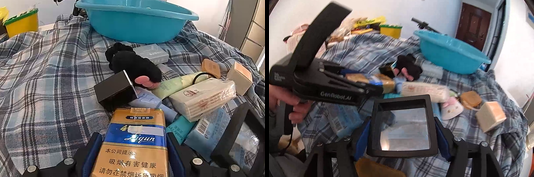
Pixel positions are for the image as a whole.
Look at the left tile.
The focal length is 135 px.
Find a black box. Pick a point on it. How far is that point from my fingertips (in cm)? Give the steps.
Where the fingertips would meet: pixel (132, 135), depth ≈ 13.1 cm
Black box: pixel (115, 90), depth ≈ 14.1 cm
Ahead = object depth - fingertip depth = 14.1 - 13.1 = 1.0 cm
Right of the fingertips ≈ -1.9 cm
Down from the fingertips ≈ -4.5 cm
Total distance = √(ahead² + right² + down²) = √(1.0² + (-1.9)² + (-4.5)²) = 5.0 cm
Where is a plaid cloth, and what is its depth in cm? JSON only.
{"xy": [35, 88], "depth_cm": 14.0}
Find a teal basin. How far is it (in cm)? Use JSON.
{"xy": [138, 20], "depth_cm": 23.1}
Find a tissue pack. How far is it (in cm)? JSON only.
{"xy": [204, 99], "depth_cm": 13.1}
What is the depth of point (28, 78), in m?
0.17
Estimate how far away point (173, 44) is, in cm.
33.3
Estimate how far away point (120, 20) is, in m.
0.24
